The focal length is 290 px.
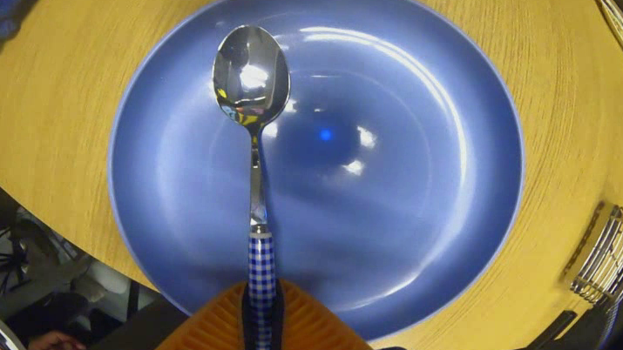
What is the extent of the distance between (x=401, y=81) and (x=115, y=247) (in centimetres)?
20.2

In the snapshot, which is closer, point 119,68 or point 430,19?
point 430,19

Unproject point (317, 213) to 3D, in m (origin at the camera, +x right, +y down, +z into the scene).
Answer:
(0.003, 0.022, 0.140)

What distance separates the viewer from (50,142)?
5.31 inches

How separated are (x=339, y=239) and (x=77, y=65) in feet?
0.680

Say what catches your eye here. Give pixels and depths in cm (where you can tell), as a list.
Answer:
- wire cutlery holder [615, 252]
- spoon [252, 109]: 12.4 cm
- blue plate [397, 196]: 14.0 cm

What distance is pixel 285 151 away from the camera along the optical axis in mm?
135

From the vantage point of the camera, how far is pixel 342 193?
0.457 feet

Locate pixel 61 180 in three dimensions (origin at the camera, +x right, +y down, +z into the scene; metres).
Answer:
(-0.167, 0.005, 0.139)

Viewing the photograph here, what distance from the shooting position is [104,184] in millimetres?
141

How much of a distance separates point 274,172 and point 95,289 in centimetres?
139.7

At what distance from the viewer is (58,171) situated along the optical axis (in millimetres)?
138

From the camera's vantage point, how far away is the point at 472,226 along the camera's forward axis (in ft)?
0.444

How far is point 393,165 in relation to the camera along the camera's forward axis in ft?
0.453

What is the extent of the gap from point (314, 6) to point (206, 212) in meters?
0.128

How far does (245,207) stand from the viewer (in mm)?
137

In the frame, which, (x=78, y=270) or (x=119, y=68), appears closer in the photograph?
(x=119, y=68)

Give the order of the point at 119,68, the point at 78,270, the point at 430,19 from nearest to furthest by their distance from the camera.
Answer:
1. the point at 430,19
2. the point at 119,68
3. the point at 78,270
